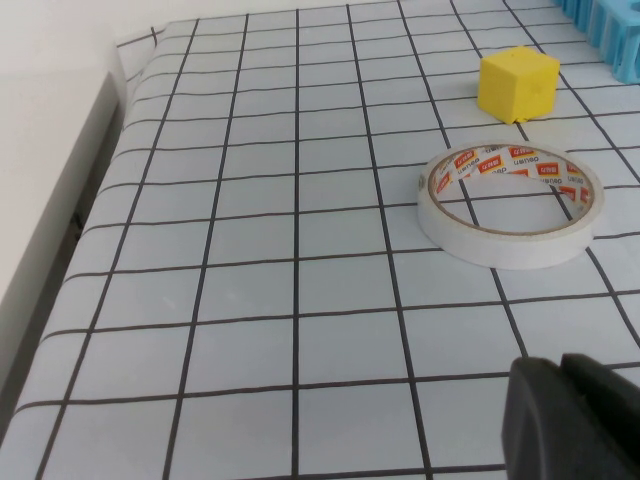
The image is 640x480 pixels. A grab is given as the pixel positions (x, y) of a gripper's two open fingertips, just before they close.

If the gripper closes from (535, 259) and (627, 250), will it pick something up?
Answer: No

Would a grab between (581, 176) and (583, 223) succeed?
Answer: No

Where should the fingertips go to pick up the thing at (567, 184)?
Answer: [[400, 194], [455, 201]]

